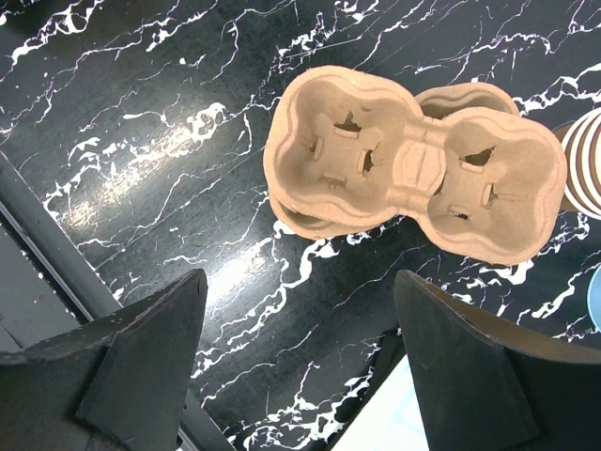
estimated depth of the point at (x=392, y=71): 36 centimeters
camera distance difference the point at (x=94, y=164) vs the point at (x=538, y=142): 10 centimeters
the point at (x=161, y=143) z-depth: 36 centimeters
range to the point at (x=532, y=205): 26 centimeters
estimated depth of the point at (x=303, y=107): 26 centimeters
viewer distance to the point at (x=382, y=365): 37 centimeters
